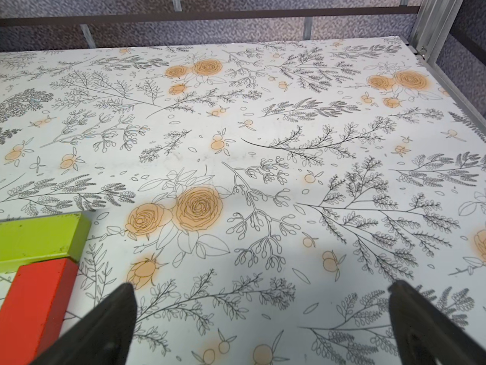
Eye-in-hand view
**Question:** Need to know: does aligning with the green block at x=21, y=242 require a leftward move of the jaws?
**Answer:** Yes.

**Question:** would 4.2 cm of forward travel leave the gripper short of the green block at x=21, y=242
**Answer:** Yes.

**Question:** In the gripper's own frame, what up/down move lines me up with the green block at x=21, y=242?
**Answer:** Down 4.2 cm.

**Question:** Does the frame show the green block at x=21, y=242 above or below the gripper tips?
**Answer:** Above.

